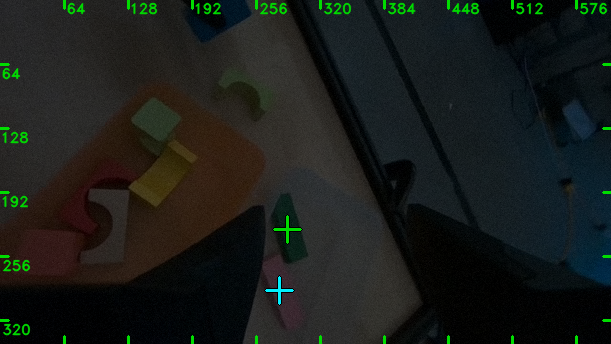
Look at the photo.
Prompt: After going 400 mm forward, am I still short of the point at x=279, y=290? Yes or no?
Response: No.

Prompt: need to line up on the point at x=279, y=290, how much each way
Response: 40 mm left, then 181 mm down.

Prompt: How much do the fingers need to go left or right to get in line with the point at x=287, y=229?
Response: 32 mm left.

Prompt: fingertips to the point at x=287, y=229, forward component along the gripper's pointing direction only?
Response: Around 210 mm.

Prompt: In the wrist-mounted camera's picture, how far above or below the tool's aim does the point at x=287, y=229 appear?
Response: 129 mm down.

